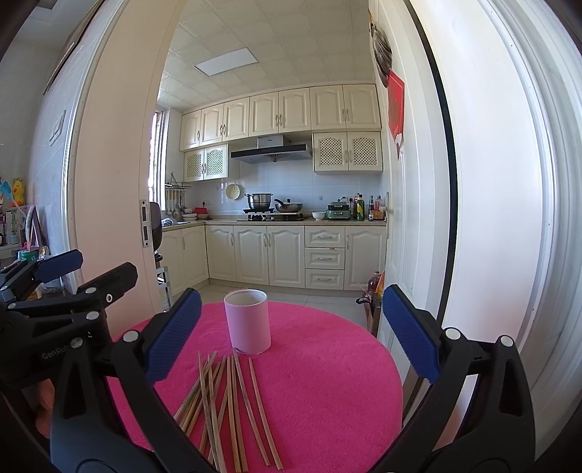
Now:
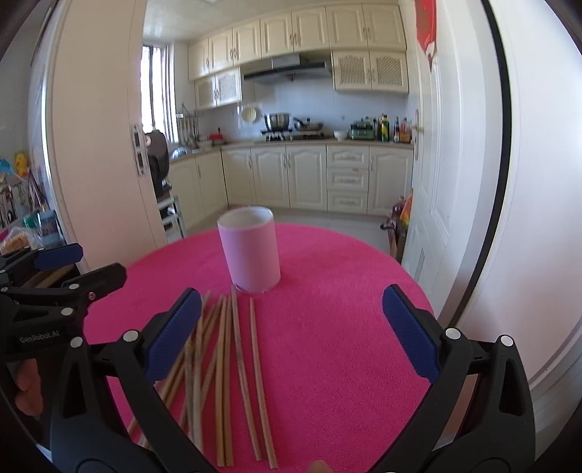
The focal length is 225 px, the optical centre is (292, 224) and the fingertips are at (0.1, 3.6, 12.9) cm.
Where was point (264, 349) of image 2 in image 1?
[263, 392]
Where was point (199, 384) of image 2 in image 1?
[215, 415]
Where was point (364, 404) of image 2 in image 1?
[342, 424]
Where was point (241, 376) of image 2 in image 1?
[248, 409]
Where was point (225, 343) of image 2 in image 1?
[233, 388]
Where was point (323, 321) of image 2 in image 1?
[307, 373]
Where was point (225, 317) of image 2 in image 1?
[230, 370]
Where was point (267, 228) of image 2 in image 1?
[262, 305]
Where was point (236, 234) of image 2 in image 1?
[239, 309]
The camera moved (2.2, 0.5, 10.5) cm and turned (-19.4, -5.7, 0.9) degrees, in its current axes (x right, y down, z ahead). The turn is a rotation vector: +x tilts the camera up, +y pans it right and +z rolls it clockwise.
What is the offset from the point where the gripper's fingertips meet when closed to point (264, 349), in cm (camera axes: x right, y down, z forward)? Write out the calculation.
Match in image 1: (263, 392)
Lens distortion: too large to triangulate
Depth by eye ≈ 22.5 cm
Right of the camera ≈ -3.2 cm
Down from the camera ≈ 14.1 cm
Offset = (right, down, depth) − fingertips = (-3.2, 14.1, 22.5) − (0.1, 3.6, 12.9) = (-3.3, 10.5, 9.6) cm
Between the fingers? no
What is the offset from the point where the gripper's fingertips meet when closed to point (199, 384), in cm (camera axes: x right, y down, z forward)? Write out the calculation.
Match in image 1: (215, 415)
Lens distortion: too large to triangulate
Depth by eye ≈ 16.4 cm
Right of the camera ≈ -9.1 cm
Down from the camera ≈ 15.6 cm
Offset = (right, down, depth) − fingertips = (-9.1, 15.6, 16.4) − (0.1, 3.6, 12.9) = (-9.2, 12.0, 3.5) cm
Between the fingers? no
